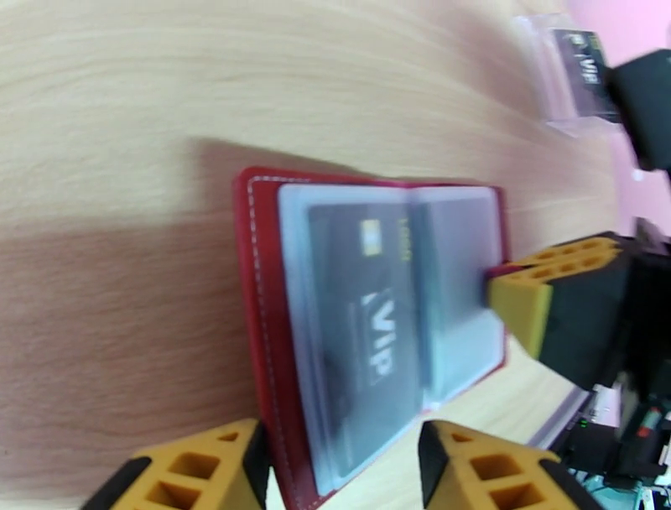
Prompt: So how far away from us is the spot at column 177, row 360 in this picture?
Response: It's about 9.3 centimetres away.

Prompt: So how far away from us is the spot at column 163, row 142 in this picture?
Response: It's about 8.9 centimetres away.

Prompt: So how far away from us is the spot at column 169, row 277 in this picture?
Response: It's about 9.2 centimetres away.

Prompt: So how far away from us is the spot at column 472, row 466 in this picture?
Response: It's about 6.8 centimetres away.

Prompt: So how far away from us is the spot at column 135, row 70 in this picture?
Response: It's about 8.1 centimetres away.

